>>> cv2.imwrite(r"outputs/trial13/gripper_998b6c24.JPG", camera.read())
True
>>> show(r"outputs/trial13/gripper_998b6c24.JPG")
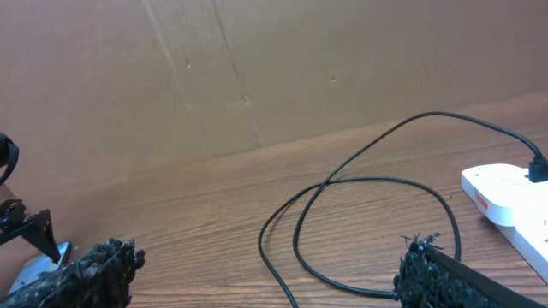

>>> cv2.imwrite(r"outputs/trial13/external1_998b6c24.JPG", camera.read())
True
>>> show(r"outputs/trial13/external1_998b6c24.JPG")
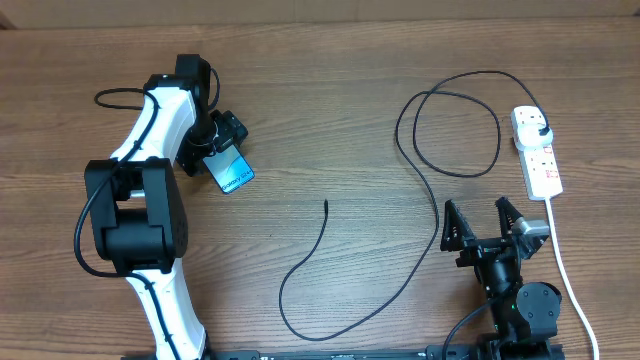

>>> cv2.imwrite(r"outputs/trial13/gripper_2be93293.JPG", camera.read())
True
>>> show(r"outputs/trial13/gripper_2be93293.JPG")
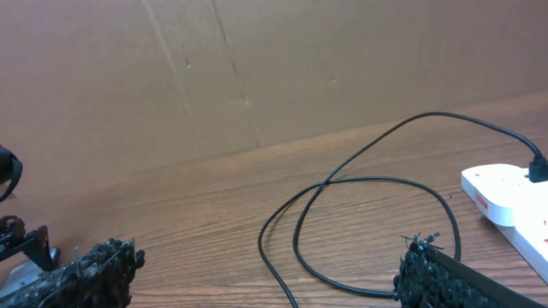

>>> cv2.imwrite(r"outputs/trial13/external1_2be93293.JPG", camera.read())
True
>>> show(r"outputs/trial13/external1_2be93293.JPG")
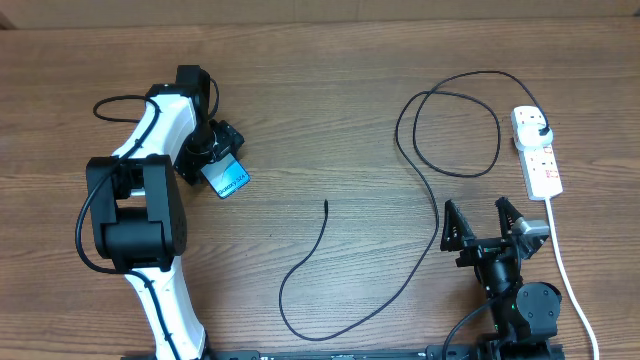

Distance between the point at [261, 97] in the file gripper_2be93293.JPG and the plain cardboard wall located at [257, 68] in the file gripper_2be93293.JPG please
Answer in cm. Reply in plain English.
From the point at [261, 97] in the file gripper_2be93293.JPG to the plain cardboard wall located at [257, 68] in the file gripper_2be93293.JPG it is 6.3 centimetres.

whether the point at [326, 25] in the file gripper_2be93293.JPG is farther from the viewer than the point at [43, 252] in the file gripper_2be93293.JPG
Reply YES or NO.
YES

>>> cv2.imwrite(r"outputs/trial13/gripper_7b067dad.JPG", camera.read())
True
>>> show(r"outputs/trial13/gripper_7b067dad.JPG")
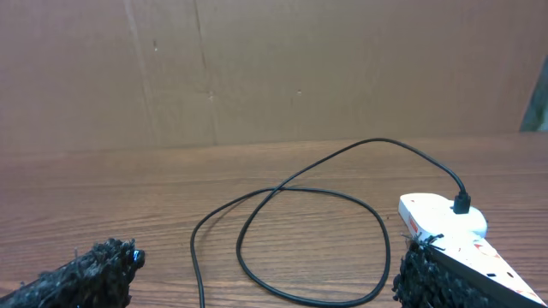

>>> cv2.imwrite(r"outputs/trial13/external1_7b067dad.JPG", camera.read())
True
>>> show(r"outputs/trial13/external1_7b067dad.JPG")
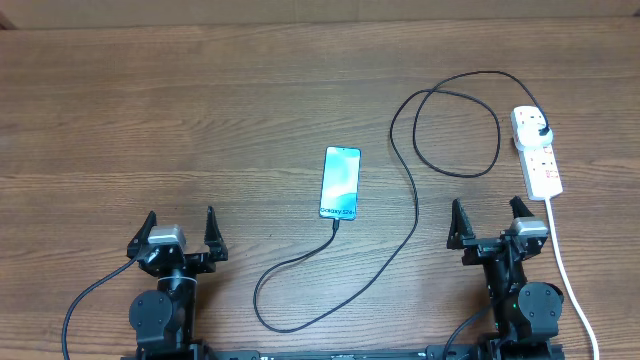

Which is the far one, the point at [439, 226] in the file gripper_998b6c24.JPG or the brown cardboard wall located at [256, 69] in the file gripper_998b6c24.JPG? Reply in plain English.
Comparing the point at [439, 226] in the file gripper_998b6c24.JPG with the brown cardboard wall located at [256, 69] in the file gripper_998b6c24.JPG, the object at greater depth is the brown cardboard wall located at [256, 69] in the file gripper_998b6c24.JPG.

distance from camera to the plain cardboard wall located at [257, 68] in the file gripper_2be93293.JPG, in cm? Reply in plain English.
Along the camera's viewing axis, the plain cardboard wall located at [257, 68] in the file gripper_2be93293.JPG is 58.7 centimetres out.

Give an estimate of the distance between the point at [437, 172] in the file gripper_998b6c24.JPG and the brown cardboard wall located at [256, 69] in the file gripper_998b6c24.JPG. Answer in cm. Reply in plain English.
As the crow flies, the point at [437, 172] in the file gripper_998b6c24.JPG to the brown cardboard wall located at [256, 69] in the file gripper_998b6c24.JPG is 38.8 centimetres.

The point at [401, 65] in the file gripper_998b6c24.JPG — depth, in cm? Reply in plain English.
The point at [401, 65] in the file gripper_998b6c24.JPG appears at a camera distance of 54.2 centimetres.

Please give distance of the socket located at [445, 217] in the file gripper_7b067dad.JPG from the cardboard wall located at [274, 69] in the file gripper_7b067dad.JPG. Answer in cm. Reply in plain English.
The straight-line distance between the socket located at [445, 217] in the file gripper_7b067dad.JPG and the cardboard wall located at [274, 69] in the file gripper_7b067dad.JPG is 41.1 centimetres.

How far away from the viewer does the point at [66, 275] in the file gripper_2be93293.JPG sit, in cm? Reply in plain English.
The picture puts the point at [66, 275] in the file gripper_2be93293.JPG at a depth of 6.5 centimetres.

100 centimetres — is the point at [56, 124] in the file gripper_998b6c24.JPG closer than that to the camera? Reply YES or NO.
YES

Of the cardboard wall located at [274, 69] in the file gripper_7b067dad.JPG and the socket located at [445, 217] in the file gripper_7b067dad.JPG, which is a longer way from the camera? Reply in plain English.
For the cardboard wall located at [274, 69] in the file gripper_7b067dad.JPG versus the socket located at [445, 217] in the file gripper_7b067dad.JPG, the deeper object is the cardboard wall.

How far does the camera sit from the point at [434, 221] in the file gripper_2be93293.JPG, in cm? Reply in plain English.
The camera sees the point at [434, 221] in the file gripper_2be93293.JPG at a depth of 32.1 centimetres.

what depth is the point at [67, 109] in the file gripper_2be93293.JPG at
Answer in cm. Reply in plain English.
The scene depth at the point at [67, 109] in the file gripper_2be93293.JPG is 69.4 centimetres.

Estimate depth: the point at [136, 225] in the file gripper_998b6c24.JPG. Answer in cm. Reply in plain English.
The distance between the lens and the point at [136, 225] in the file gripper_998b6c24.JPG is 50.7 centimetres.

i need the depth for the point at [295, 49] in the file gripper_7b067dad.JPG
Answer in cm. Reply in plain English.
The distance from the camera to the point at [295, 49] in the file gripper_7b067dad.JPG comes out to 55.2 centimetres.

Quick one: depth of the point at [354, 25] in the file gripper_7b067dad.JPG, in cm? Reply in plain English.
From the lens, the point at [354, 25] in the file gripper_7b067dad.JPG is about 52.4 centimetres away.

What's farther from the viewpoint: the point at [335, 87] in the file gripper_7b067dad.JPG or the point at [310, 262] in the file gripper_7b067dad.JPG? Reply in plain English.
Of the point at [335, 87] in the file gripper_7b067dad.JPG and the point at [310, 262] in the file gripper_7b067dad.JPG, the one farther from the camera is the point at [335, 87] in the file gripper_7b067dad.JPG.

